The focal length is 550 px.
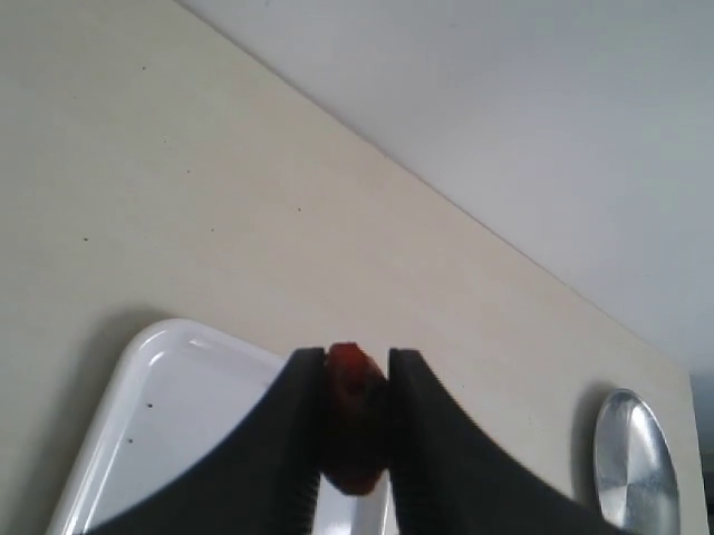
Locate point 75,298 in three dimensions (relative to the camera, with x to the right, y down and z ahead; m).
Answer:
(-0.137, 0.027, 0.272)

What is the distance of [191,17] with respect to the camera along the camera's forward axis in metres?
0.368

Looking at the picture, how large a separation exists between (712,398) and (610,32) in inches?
33.33

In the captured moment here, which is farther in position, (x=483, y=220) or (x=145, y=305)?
(x=483, y=220)

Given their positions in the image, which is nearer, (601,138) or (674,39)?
(674,39)

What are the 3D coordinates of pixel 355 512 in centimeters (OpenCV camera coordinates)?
(0.0, 17.1, 35.0)

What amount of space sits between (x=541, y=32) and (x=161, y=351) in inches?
11.45

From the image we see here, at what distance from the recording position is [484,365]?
1.614 feet

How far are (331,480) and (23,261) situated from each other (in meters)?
0.220

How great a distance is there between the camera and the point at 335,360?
0.356 feet

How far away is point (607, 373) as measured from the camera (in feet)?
2.142

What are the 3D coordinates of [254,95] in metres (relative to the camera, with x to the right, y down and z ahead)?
(-0.071, -0.104, 0.388)

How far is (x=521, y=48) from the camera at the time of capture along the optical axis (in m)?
0.355

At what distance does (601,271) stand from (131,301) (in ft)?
1.651

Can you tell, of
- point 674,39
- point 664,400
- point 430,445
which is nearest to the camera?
point 430,445

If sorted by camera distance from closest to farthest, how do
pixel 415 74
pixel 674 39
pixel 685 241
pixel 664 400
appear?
pixel 674 39
pixel 415 74
pixel 685 241
pixel 664 400

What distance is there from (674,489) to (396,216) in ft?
1.642

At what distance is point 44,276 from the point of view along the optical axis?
0.869 feet

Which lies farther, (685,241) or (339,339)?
(685,241)

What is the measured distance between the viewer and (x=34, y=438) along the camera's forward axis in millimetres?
245

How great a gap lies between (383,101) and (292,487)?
378 mm

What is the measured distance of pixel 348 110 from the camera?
1.434 feet

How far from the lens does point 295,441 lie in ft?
0.262
